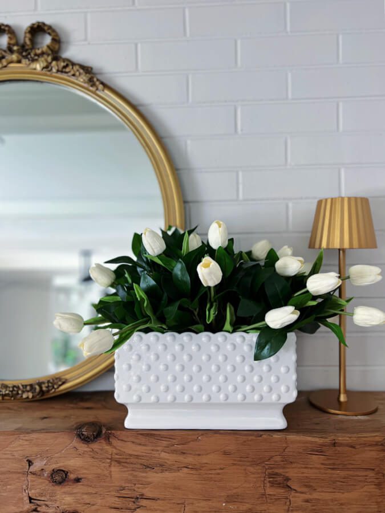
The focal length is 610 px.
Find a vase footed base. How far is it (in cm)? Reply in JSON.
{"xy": [206, 416], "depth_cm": 97.1}
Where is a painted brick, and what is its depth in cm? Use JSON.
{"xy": [235, 151], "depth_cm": 117.0}
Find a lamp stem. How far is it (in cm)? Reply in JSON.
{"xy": [344, 330], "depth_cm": 110.8}
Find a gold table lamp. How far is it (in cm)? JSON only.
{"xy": [343, 236], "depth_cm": 104.6}
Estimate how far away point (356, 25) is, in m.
1.157
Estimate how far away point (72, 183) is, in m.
1.171
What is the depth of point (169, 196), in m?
1.149
